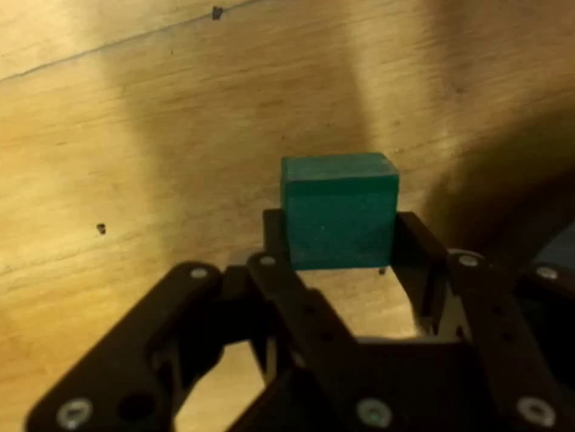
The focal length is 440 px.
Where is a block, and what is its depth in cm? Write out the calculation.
Location: (341, 223)
Opposite edges: (283, 213), (396, 210)
Size in the image = √((396 − 283)² + (213 − 210)²) = 113 px
Real size ≈ 3.9 cm
Depth = focal length × real size / size in the image = 440 × 3.9 / 113 = 15.2 cm
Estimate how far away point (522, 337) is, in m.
0.09
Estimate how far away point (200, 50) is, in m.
0.18
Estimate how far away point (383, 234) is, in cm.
15.6
